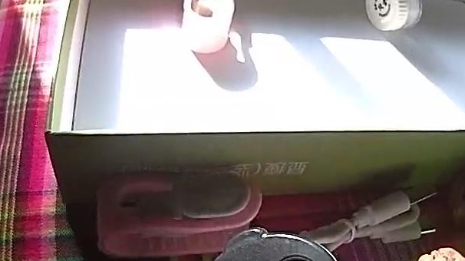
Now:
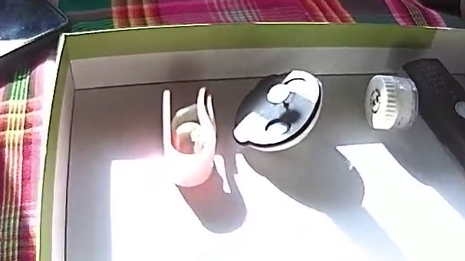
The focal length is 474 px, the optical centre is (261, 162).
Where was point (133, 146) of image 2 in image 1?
[150, 18]
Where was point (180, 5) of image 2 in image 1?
out of view
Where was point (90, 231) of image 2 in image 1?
[101, 83]
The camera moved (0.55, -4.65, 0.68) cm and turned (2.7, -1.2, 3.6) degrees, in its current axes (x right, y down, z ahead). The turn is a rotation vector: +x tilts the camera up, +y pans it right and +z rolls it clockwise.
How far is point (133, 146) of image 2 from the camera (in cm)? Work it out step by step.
Match in image 1: (150, 18)
Lens distortion: too large to triangulate
Depth ≈ 21.0 cm
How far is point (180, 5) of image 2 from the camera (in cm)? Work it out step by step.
Match in image 1: out of view, so can't triangulate
Depth ≈ 29.3 cm
